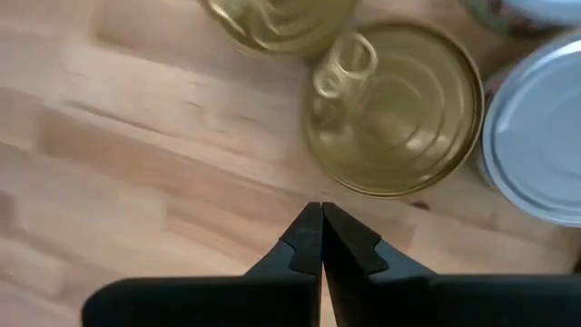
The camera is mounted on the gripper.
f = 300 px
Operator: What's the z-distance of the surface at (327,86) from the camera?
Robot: about 150 mm
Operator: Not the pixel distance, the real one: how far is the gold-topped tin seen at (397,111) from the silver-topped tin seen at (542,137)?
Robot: about 64 mm
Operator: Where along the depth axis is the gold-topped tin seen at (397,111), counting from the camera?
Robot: about 148 mm
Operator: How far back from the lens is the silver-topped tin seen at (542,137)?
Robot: about 130 mm
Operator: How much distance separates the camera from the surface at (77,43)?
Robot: about 207 mm
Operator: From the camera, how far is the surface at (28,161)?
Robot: about 233 mm
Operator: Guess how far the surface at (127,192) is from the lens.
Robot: about 219 mm
